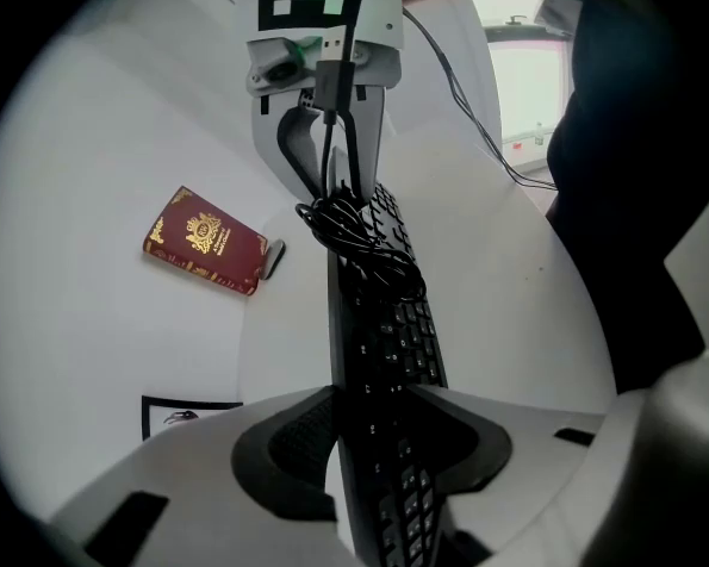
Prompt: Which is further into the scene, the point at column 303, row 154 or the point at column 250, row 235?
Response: the point at column 250, row 235

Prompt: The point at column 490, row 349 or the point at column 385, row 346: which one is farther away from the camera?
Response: the point at column 490, row 349

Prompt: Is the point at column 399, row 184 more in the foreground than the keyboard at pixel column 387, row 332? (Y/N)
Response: N

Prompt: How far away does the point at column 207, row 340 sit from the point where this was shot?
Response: 13 inches

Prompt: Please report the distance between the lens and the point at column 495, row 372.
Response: 5 inches

